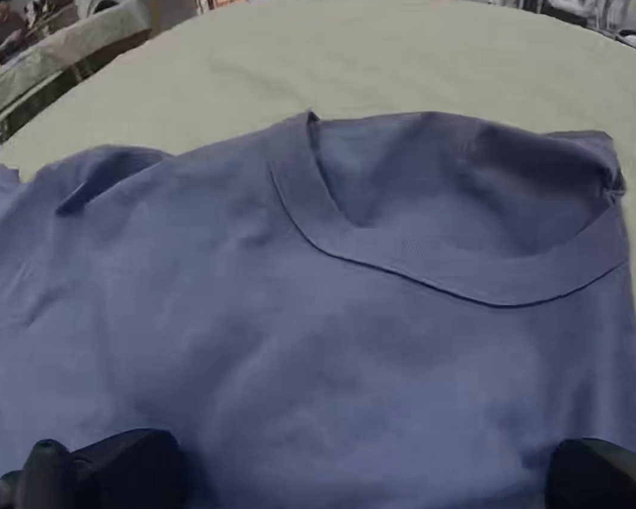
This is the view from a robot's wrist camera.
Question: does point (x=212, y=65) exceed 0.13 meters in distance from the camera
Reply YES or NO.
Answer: YES

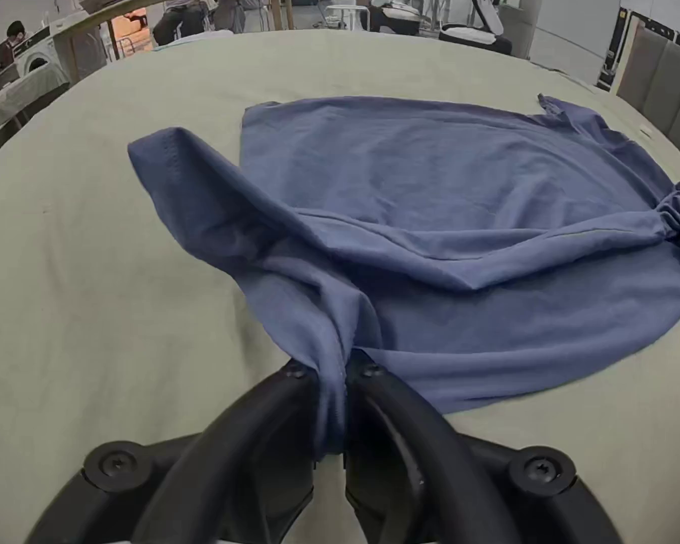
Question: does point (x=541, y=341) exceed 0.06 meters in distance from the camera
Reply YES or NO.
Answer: YES

